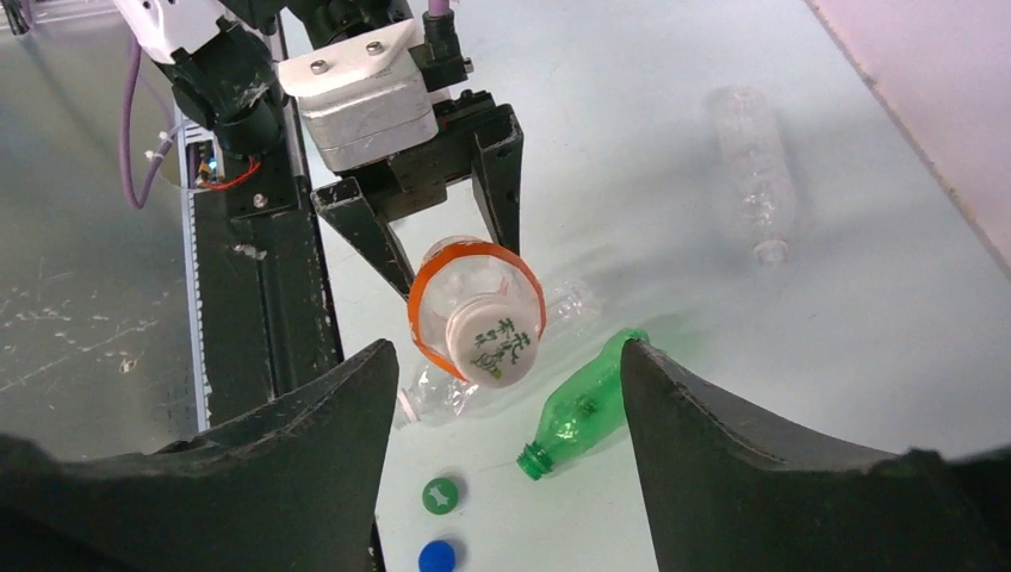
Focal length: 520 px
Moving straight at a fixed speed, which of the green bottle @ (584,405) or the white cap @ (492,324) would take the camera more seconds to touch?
the green bottle

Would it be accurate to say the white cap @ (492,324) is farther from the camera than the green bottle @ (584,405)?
no

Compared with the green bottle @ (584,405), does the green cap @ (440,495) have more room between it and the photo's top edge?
yes

